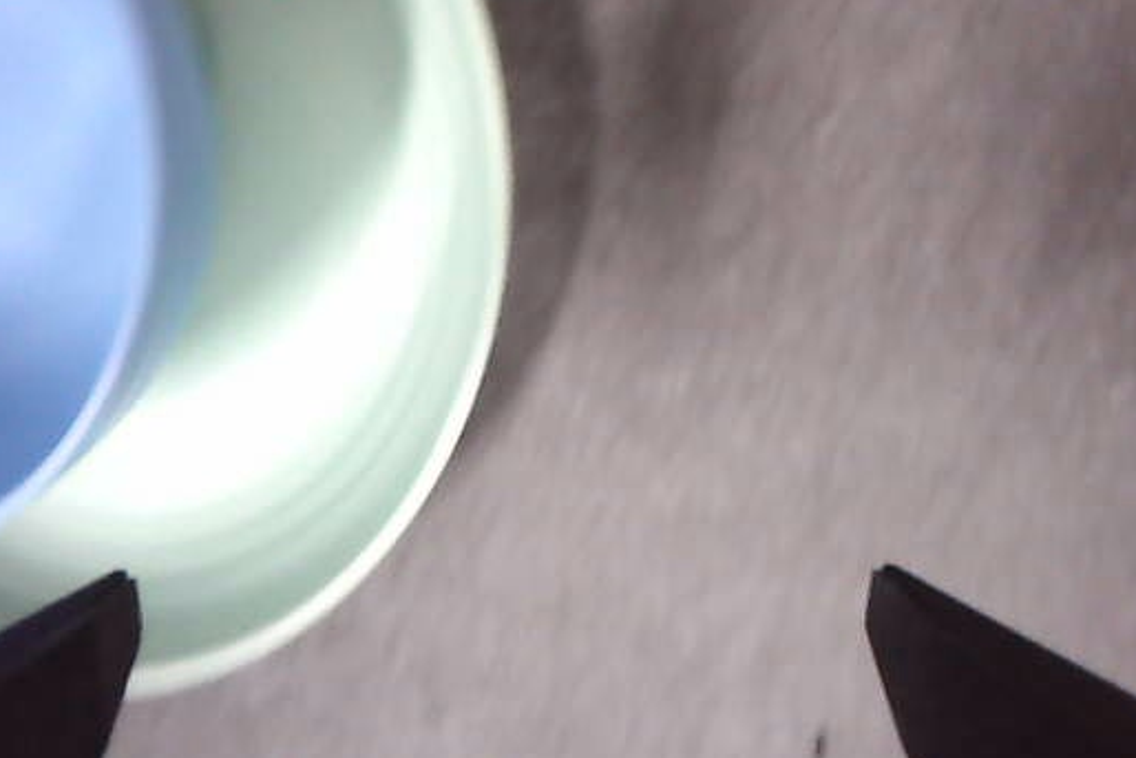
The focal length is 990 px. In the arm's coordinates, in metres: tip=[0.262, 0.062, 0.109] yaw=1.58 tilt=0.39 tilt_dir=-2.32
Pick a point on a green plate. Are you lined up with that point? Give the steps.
Green plate: pixel (295, 429)
Spot straight below the gripper: (622, 465)
Error right in the picture ≈ -0.071 m
Error up in the picture ≈ 0.005 m
Picture right, in the arm's axes = (cos(yaw), sin(yaw)) = (cos(1.58), sin(1.58)) = (-0.009, 1.000)
Picture up, in the arm's axes = (-sin(yaw), cos(yaw)) = (-1.000, -0.009)
Move = error right × picture right + error up × picture up = -0.071 × (-0.009, 1.000) + 0.005 × (-1.000, -0.009) = (-0.004, -0.071) m
Goal = tip + move = (0.262, 0.062) + (-0.004, -0.071) = (0.258, -0.009) m
Distance to move = √((-0.004)² + (-0.071)²) = 0.071 m
Lined up (within 0.02 m)? 0.071 ≥ 0.02, so no
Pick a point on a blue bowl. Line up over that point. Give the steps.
Blue bowl: pixel (1, 142)
Spot straight below the gripper: (622, 465)
Error right in the picture ≈ -0.137 m
Error up in the picture ≈ 0.066 m
Picture right, in the arm's axes = (cos(yaw), sin(yaw)) = (cos(1.58), sin(1.58)) = (-0.009, 1.000)
Picture up, in the arm's axes = (-sin(yaw), cos(yaw)) = (-1.000, -0.009)
Move = error right × picture right + error up × picture up = -0.137 × (-0.009, 1.000) + 0.066 × (-1.000, -0.009) = (-0.065, -0.138) m
Goal = tip + move = (0.262, 0.062) + (-0.065, -0.138) = (0.197, -0.076) m
Distance to move = √((-0.065)² + (-0.138)²) = 0.153 m
Lined up before the move (within 0.02 m)? 0.153 ≥ 0.02, so no
